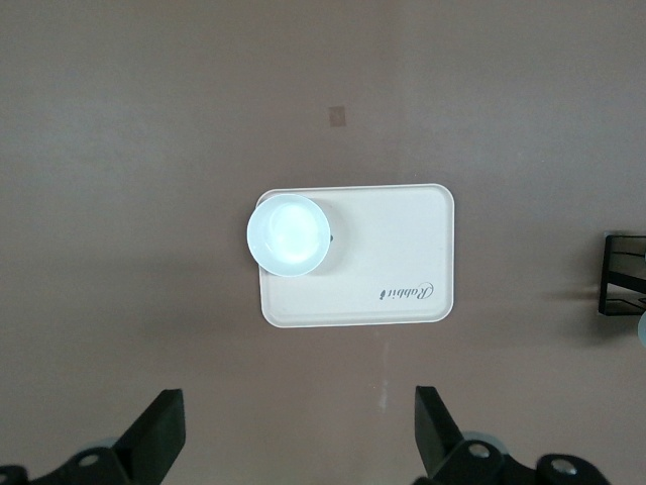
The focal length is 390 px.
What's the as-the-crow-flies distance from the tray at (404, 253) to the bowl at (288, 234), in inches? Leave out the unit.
7.3
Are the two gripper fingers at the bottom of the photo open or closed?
Open
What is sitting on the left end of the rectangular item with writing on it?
A round, pale blue cup or bowl is sitting on its left end.
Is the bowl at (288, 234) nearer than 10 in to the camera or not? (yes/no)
No.
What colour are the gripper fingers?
Black
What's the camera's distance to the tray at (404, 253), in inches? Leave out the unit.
24.3
